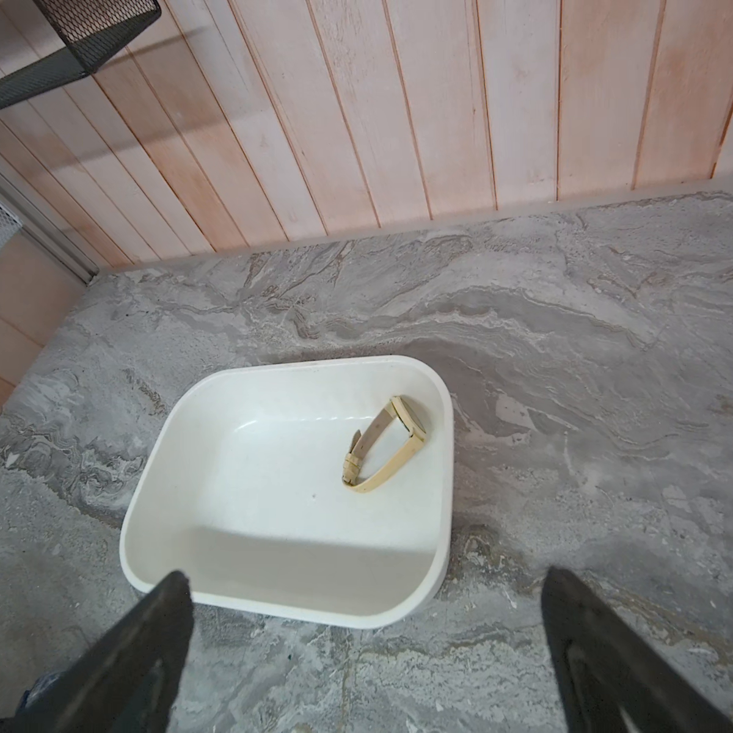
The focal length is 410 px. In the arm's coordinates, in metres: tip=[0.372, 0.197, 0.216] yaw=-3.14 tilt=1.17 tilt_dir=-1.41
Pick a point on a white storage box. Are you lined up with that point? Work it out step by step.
White storage box: pixel (139, 528)
Where the gripper would land if lowered straight down: (492, 670)
Error right in the image ≈ -0.240 m
Error up in the image ≈ 0.080 m
Image right, in the arm's axes = (cos(yaw), sin(yaw)) = (cos(-3.14), sin(-3.14)) = (-1.000, -0.002)
Image up, in the arm's axes = (-sin(yaw), cos(yaw)) = (0.002, -1.000)
Move = error right × image right + error up × image up = -0.240 × (-1.000, -0.002) + 0.080 × (0.002, -1.000) = (0.240, -0.080) m
Goal = tip + move = (0.372, 0.197) + (0.240, -0.080) = (0.612, 0.117) m
Length of the move = √(0.240² + (-0.080)²) = 0.253 m
Lined up (within 0.02 m)? 0.253 ≥ 0.02, so no
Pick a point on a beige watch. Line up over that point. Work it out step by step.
Beige watch: pixel (384, 444)
Where the gripper would land if lowered straight down: (492, 670)
Error right in the image ≈ -0.062 m
Error up in the image ≈ 0.141 m
Image right, in the arm's axes = (cos(yaw), sin(yaw)) = (cos(-3.14), sin(-3.14)) = (-1.000, -0.002)
Image up, in the arm's axes = (-sin(yaw), cos(yaw)) = (0.002, -1.000)
Move = error right × image right + error up × image up = -0.062 × (-1.000, -0.002) + 0.141 × (0.002, -1.000) = (0.062, -0.141) m
Goal = tip + move = (0.372, 0.197) + (0.062, -0.141) = (0.434, 0.056) m
Length of the move = √(0.062² + (-0.141)²) = 0.154 m
Lined up before the move (within 0.02 m)? 0.154 ≥ 0.02, so no
